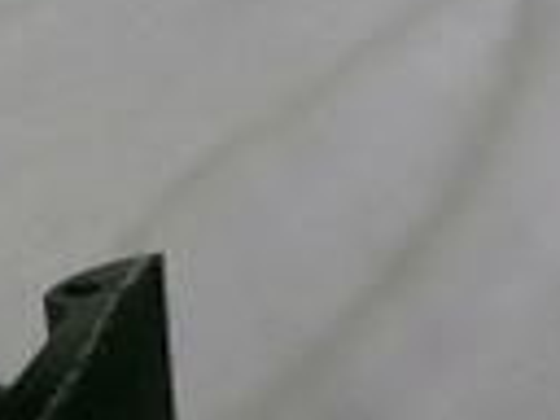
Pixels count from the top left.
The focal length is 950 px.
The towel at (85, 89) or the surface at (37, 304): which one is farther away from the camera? the towel at (85, 89)
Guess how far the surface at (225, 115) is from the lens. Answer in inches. approx. 9.7 in
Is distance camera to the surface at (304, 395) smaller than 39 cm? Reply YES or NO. YES
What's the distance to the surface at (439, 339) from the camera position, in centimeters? approx. 20.4 cm
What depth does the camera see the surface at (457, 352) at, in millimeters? approx. 202 mm
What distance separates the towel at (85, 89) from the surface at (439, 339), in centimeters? approx. 11.6 cm
